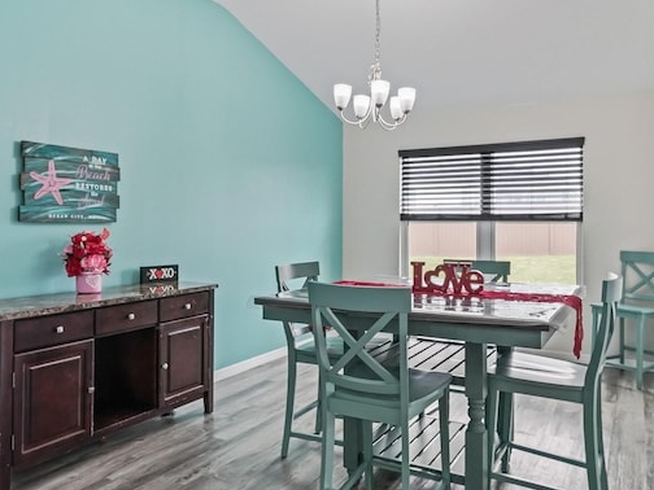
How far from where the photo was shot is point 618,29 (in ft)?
13.1

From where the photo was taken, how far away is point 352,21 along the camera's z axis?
4319 millimetres

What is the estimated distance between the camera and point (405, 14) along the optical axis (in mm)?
4140

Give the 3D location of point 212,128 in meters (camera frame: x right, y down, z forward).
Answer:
(-0.90, -0.91, 4.33)

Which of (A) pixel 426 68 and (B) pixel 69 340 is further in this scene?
(A) pixel 426 68

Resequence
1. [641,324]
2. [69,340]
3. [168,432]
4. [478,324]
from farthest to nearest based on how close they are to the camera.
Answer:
[641,324] → [168,432] → [69,340] → [478,324]

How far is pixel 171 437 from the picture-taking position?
330cm

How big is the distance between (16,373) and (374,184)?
4.13m

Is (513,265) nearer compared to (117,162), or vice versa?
(117,162)

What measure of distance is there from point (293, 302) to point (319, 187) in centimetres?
317

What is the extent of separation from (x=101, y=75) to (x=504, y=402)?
10.0 ft

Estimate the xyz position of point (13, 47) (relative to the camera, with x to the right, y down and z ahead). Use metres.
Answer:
(-1.69, -1.07, 2.96)

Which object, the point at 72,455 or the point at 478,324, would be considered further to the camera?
the point at 72,455

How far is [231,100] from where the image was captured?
451 cm

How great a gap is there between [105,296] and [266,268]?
1988 mm

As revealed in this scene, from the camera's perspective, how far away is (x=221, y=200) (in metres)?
4.44

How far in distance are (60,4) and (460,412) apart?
3.54 m

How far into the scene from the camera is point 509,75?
4.79 m

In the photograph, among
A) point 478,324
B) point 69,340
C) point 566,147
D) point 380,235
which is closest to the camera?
point 478,324

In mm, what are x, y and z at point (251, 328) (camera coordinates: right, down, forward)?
(-648, 711, 4790)

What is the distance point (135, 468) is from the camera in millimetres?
2890

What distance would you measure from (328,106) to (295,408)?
321cm

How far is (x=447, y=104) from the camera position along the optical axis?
17.8 feet
